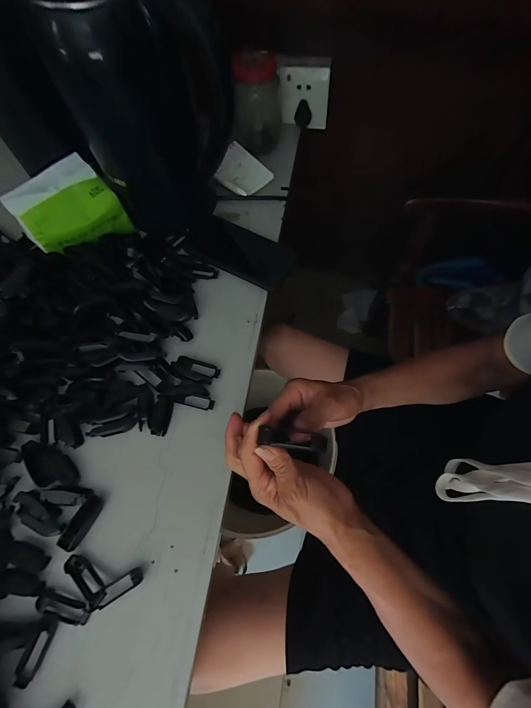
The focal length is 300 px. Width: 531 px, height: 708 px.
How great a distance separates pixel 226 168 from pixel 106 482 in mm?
508

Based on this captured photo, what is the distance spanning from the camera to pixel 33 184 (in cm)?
43.8

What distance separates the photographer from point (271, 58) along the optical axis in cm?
47.6

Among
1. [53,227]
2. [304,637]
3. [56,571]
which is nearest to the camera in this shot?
[56,571]

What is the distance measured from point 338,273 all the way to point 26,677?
0.988m

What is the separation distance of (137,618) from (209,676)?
0.124m

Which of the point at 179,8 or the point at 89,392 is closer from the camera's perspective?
the point at 179,8

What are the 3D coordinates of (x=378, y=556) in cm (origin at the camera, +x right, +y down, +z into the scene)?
(10.4, 18.7, 25.7)

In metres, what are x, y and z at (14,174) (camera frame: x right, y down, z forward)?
(-0.385, -0.272, 0.510)

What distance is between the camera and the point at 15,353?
35.7cm

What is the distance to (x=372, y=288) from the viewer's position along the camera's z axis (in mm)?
1036

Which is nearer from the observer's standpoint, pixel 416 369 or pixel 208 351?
pixel 416 369

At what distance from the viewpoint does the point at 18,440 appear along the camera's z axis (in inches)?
14.61

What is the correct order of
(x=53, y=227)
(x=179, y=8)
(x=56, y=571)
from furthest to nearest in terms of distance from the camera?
(x=53, y=227), (x=56, y=571), (x=179, y=8)

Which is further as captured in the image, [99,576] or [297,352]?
[297,352]

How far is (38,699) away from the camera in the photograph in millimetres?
271

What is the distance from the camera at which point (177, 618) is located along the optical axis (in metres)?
0.292

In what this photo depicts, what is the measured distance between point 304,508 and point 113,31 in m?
0.479

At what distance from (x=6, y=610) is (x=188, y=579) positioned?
18.3cm

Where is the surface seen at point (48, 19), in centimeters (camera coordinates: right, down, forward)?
(-19.5, -30.0, 30.8)

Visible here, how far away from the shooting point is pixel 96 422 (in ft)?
1.198

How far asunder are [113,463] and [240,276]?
0.293 m

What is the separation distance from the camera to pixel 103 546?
31.8 centimetres
